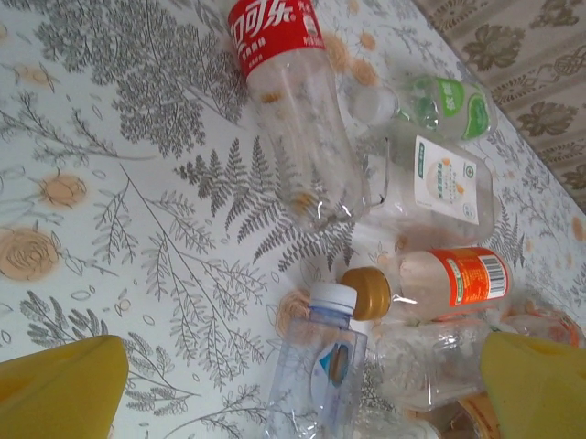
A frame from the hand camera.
What's the distance between the spot at (176,107) and the spot at (51,295)? (in centimeters)
The actual distance between the spot at (176,107) and the spot at (51,295) is close to 13.8 cm.

What's the distance between the spot at (458,396) and the spot at (126,313)? (in centimeters)
The actual distance between the spot at (458,396) and the spot at (126,313) is close to 24.9 cm.

What's the distance between the spot at (152,87) and the spot at (434,187)? (in centimeters)
The actual distance between the spot at (152,87) and the spot at (434,187) is close to 22.8 cm.

The spot at (152,87) is it farther from camera than the spot at (434,187)? Answer yes or no.
No.

which is nearer, the spot at (458,396) or the spot at (51,295)
Comparing how far the spot at (458,396) and the spot at (51,295) are from the camera, the nearer is the spot at (51,295).

distance camera the spot at (176,107)
(in centimeters)
The spot at (176,107) appears at a camera distance of 24.3 cm.

Please report the distance between the lens and the spot at (327,408). (in centimeters)
The spot at (327,408) is at a depth of 25.1 cm.

So how far away from us is the spot at (126,313) in this picture? (in centimeters)
The estimated depth of the spot at (126,313) from the camera is 20.8 cm.

